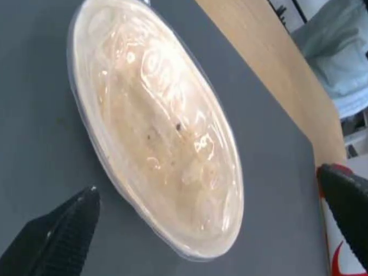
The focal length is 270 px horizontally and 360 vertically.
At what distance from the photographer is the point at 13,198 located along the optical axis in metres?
0.188

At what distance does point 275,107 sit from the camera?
1.897 ft

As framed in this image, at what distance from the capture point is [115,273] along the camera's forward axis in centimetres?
22.6

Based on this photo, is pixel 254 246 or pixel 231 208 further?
pixel 254 246

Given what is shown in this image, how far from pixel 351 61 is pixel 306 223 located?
842 mm

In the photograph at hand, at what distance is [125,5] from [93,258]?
16.5cm

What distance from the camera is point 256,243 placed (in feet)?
1.303

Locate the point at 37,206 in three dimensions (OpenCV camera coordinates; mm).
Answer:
(-112, 39, 197)

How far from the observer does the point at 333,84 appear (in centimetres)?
119.8

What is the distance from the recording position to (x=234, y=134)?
1.422 feet

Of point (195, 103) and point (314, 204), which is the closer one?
point (195, 103)

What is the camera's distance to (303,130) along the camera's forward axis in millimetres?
666

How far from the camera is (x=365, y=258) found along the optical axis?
0.299 feet

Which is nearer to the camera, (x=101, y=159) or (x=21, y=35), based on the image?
(x=101, y=159)

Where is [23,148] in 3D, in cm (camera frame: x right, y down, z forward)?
(-12.4, 0.6, 20.3)

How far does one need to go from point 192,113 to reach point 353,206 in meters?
0.206

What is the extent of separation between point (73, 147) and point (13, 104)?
0.052 metres
